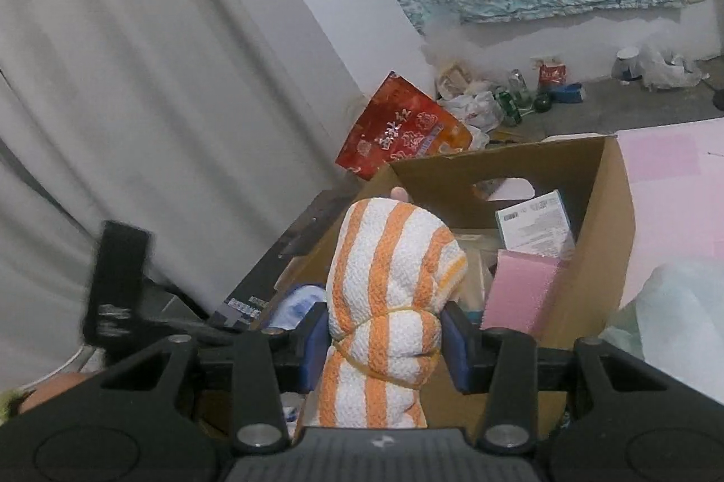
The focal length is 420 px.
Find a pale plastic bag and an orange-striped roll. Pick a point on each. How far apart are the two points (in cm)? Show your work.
Pale plastic bag: pixel (707, 323), depth ≈ 22.4 cm
Orange-striped roll: pixel (397, 267), depth ≈ 12.7 cm
Difference in the image plane ≈ 22.6 cm
Depth difference = 22.4 - 12.7 = 9.7 cm
Distance = sqrt(difference in the image plane^2 + depth difference^2) = sqrt(22.6^2 + 9.7^2) = 24.6 cm
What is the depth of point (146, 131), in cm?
134.9
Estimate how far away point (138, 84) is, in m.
1.309
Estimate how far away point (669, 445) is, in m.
0.047
